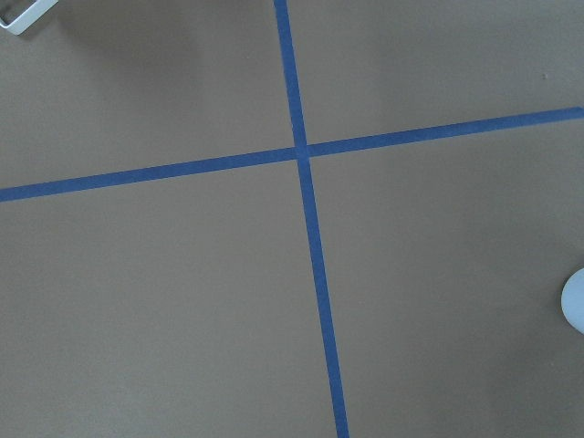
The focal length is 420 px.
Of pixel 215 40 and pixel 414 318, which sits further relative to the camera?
pixel 414 318

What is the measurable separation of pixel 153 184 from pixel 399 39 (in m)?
0.23

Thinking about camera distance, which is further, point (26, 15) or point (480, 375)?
point (480, 375)

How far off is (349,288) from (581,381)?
0.724ft

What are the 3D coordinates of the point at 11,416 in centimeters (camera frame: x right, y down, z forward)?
(-23.1, 16.0, 34.6)

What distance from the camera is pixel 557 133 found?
13.77 inches

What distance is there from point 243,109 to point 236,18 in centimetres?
7.0

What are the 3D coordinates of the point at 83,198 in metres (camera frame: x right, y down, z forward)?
(-0.166, -0.018, 0.337)

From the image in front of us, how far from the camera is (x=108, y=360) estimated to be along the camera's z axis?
0.35m

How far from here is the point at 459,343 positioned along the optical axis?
359 mm

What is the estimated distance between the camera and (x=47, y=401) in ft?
1.14

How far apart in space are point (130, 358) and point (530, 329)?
337mm

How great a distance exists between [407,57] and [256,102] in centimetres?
12.6

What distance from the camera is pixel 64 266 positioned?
0.34 meters

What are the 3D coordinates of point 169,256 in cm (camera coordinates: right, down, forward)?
(-9.9, 2.9, 34.3)

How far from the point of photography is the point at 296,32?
1.099 ft

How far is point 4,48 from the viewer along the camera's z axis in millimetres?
326

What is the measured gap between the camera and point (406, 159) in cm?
34.6

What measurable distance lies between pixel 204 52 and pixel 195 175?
0.10 meters

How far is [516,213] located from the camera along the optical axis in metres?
0.35
